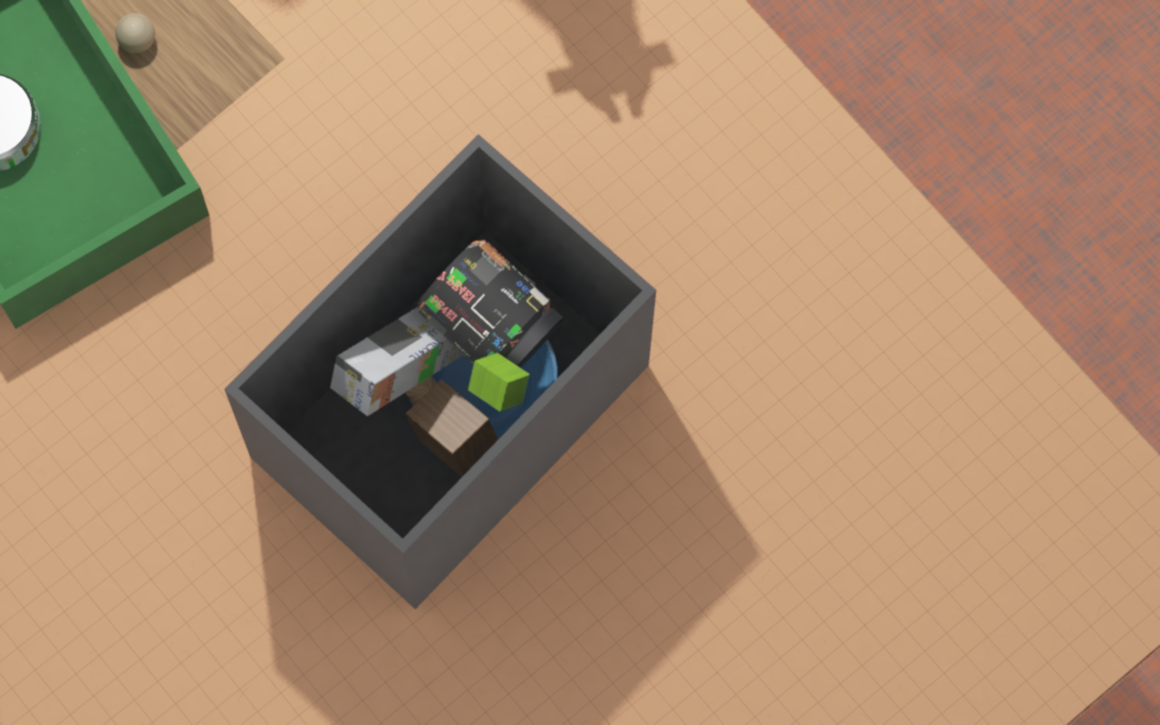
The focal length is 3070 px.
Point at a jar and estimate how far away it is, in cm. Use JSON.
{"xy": [488, 307], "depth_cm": 254.2}
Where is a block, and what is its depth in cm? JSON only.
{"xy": [498, 381], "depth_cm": 251.5}
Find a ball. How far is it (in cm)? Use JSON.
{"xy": [135, 33], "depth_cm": 276.6}
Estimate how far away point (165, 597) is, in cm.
265.5
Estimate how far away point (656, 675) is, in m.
2.639
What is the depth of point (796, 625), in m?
2.652
